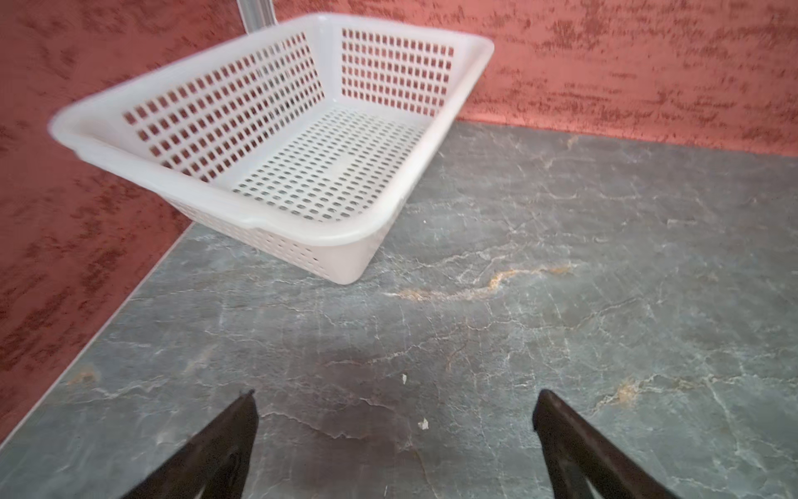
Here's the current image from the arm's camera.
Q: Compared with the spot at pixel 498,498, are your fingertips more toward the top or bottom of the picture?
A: The fingertips are closer to the top edge than the spot at pixel 498,498.
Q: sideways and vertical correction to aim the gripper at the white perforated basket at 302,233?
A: I'd say 0.045 m to the left and 0.031 m up.
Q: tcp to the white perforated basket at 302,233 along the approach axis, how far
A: Close to 0.068 m.
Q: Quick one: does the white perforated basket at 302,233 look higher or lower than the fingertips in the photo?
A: In the photo, the white perforated basket at 302,233 appears higher than the fingertips.
